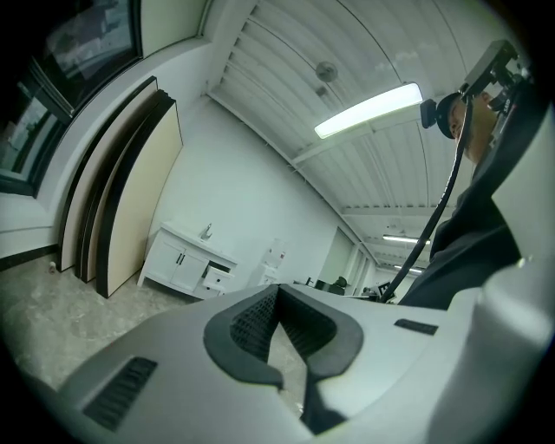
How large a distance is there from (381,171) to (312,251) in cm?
222.3

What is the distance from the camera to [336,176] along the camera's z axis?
249.9 cm

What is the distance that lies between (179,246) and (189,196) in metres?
0.81

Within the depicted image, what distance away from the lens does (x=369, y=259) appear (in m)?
4.77

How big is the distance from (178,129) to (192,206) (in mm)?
1052

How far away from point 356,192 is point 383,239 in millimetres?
2476

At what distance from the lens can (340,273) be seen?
407.6cm

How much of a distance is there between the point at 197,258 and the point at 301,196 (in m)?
2.28

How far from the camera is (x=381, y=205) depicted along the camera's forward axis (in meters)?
2.48

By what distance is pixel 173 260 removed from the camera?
3.959 ft

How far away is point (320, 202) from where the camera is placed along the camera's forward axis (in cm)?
315.1

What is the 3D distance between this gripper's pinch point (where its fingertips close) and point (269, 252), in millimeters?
2053

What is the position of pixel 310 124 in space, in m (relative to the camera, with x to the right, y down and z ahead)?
(0.498, -1.496, 1.715)

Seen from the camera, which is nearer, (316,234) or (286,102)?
(286,102)

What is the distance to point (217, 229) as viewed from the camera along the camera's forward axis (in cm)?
191.7

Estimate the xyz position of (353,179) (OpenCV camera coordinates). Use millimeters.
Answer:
(1477, -835, 2312)

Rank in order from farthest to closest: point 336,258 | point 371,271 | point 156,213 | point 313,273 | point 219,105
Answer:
point 371,271 > point 336,258 > point 313,273 > point 219,105 > point 156,213

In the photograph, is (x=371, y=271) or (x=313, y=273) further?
(x=371, y=271)

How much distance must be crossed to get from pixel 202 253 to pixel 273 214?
142.6 cm

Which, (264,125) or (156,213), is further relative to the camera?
(264,125)

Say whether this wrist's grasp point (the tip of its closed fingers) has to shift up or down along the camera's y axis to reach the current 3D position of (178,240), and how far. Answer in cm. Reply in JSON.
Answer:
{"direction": "down", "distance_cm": 16.2}

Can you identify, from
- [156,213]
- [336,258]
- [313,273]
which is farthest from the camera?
[336,258]

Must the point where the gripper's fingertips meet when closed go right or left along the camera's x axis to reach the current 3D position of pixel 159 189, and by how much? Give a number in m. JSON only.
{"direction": "left", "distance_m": 1.579}

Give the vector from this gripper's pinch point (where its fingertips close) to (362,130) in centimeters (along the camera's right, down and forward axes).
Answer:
(100.1, -114.2, 110.7)

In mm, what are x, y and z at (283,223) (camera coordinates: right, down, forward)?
(91, 40, 2572)

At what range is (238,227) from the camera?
2.10 meters

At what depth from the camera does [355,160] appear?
192.5cm
